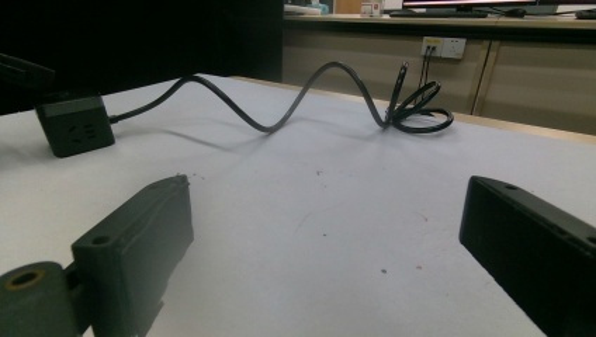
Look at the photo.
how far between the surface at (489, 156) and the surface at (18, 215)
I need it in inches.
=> 16.5
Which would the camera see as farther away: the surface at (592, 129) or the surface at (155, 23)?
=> surface at (592, 129)
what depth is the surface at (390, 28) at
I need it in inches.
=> 55.9
